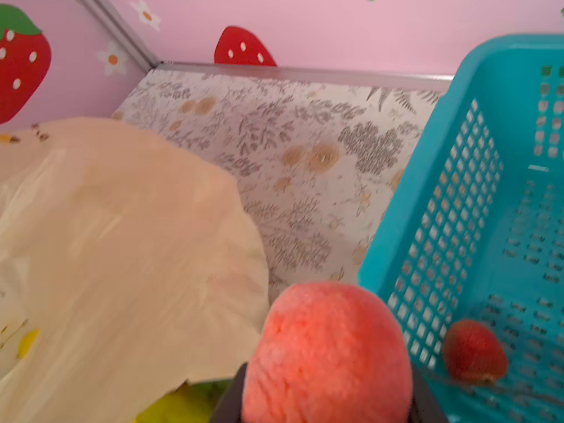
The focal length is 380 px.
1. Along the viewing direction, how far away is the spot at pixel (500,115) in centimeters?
27.4
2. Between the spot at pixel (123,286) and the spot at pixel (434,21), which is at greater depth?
spot at pixel (434,21)
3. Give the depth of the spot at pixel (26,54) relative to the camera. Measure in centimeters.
68.0
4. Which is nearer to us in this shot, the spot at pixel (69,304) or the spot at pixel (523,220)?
spot at pixel (69,304)
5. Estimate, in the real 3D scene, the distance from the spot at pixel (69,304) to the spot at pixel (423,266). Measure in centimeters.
19.5
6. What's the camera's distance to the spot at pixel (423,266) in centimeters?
24.0
